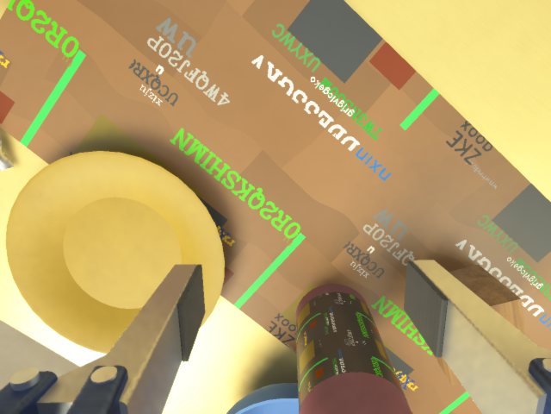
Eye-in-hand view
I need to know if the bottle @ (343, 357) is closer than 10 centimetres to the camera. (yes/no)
No
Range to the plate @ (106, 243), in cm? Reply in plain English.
30.6 centimetres from the camera.
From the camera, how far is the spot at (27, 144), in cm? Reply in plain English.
I'd estimate 29.1 centimetres.
